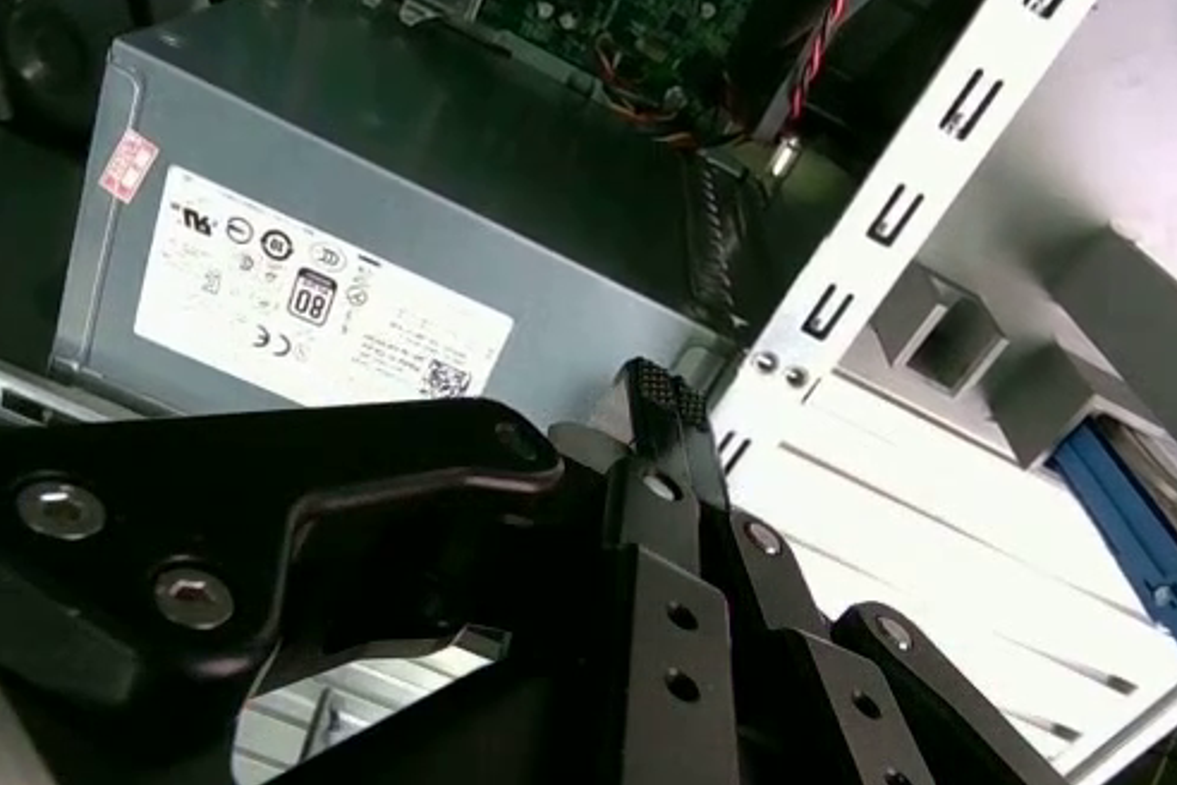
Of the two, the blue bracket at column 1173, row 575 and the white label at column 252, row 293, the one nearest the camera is the white label.
